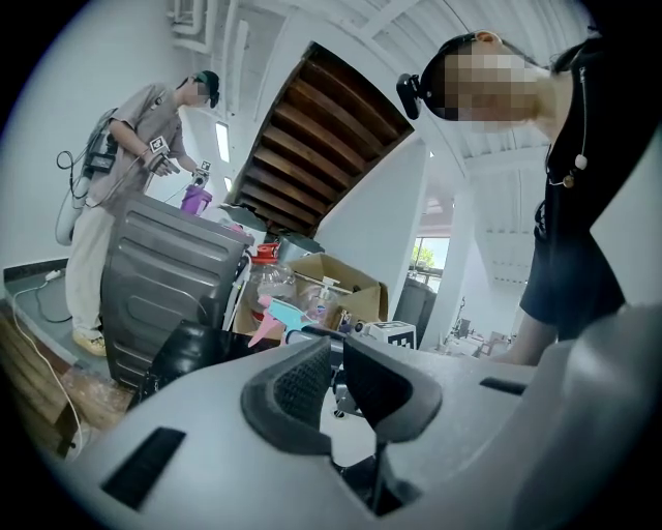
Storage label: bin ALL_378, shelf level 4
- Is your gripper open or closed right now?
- Partly open.
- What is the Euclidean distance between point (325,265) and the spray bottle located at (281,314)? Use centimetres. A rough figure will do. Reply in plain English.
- Roughly 82 cm.
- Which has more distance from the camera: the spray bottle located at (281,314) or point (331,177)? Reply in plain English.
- I think point (331,177).
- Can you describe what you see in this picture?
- Two people are in a white-walled room with a wooden staircase overhead, a large dark grey panel-sided object, and a cardboard box surrounded by bottles and other items.
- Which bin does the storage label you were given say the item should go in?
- It should go in bin ALL_378.
